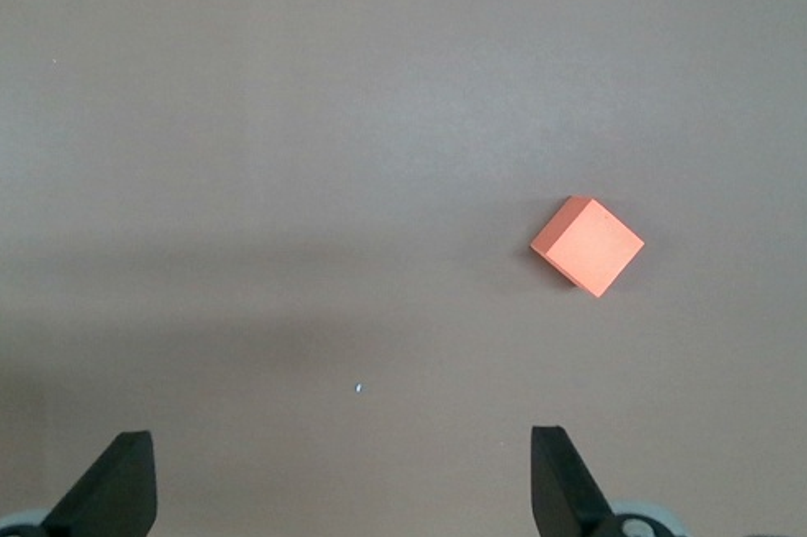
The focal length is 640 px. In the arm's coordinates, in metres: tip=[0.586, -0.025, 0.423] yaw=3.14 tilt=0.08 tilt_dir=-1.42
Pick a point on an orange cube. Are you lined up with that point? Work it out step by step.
Orange cube: pixel (587, 245)
Spot straight below the gripper: (375, 254)
Gap right in the image ≈ 0.178 m
Gap up in the image ≈ 0.012 m
Image right, in the arm's axes = (cos(yaw), sin(yaw)) = (cos(3.14), sin(3.14)) = (-1.000, 0.002)
Image up, in the arm's axes = (-sin(yaw), cos(yaw)) = (-0.002, -1.000)
Move = gap right × image right + gap up × image up = 0.178 × (-1.000, 0.002) + 0.012 × (-0.002, -1.000) = (-0.178, -0.012) m
New position = tip + move = (0.586, -0.025) + (-0.178, -0.012) = (0.408, -0.037) m
Length of the move = √((-0.178)² + (-0.012)²) = 0.178 m
Lined up (within 0.02 m)? 0.178 ≥ 0.02, so no
